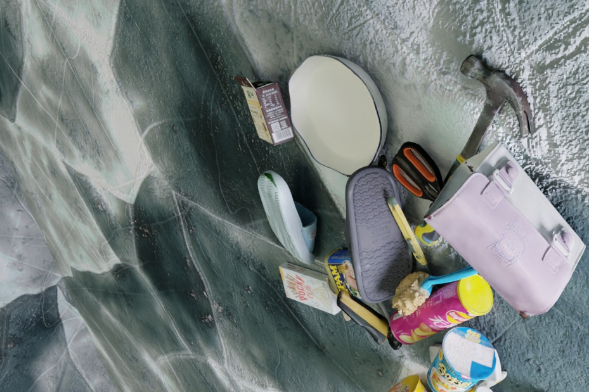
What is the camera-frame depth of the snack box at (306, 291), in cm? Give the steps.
Opposite edges: (279, 266), (340, 312)
Real span parallel to the image plane ≈ 16.8 cm
Span in the image = √((340 - 279)² + (312 - 266)²) = 76 px
Focal length ≈ 580 px
Distance = focal length · real span / span in the image = 580 · 16.8 / 76 = 128.2 cm
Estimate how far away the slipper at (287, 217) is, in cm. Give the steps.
Opposite edges: (257, 183), (313, 248)
Real span parallel to the image plane ≈ 17.2 cm
Span in the image = √((313 - 257)² + (248 - 183)²) = 86 px
Distance = focal length · real span / span in the image = 580 · 17.2 / 86 = 116.0 cm
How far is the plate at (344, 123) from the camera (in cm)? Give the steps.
Opposite edges: (341, 57), (341, 174)
Real span parallel to the image plane ≈ 19.5 cm
Span in the image = 174 - 57 = 117 px
Distance = focal length · real span / span in the image = 580 · 19.5 / 117 = 96.7 cm
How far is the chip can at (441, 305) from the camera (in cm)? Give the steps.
Opposite edges: (391, 329), (491, 289)
Real span parallel to the image plane ≈ 18.9 cm
Span in the image = √((491 - 391)² + (329 - 289)²) = 108 px
Distance = focal length · real span / span in the image = 580 · 18.9 / 108 = 101.5 cm
